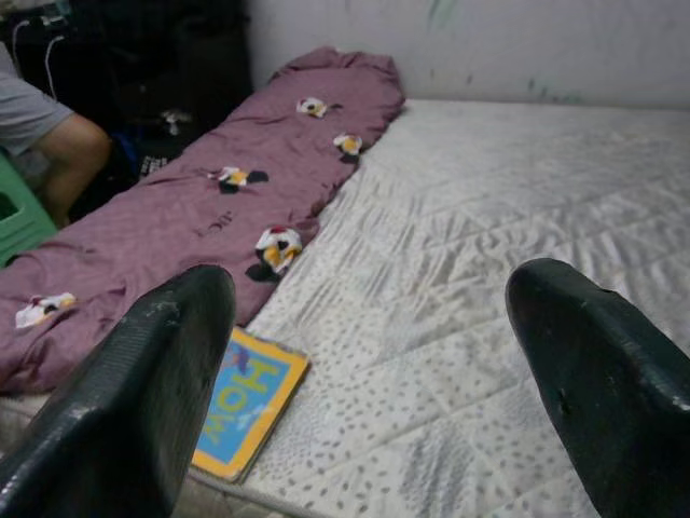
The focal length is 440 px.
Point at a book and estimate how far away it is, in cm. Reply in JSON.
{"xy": [254, 410], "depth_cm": 48.8}
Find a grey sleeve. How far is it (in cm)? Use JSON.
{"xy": [40, 132], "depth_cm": 114.5}
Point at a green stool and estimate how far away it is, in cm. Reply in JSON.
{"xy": [16, 217], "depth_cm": 118.8}
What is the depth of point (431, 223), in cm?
80.5
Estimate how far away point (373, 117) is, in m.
1.23
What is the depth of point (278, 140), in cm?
112.5
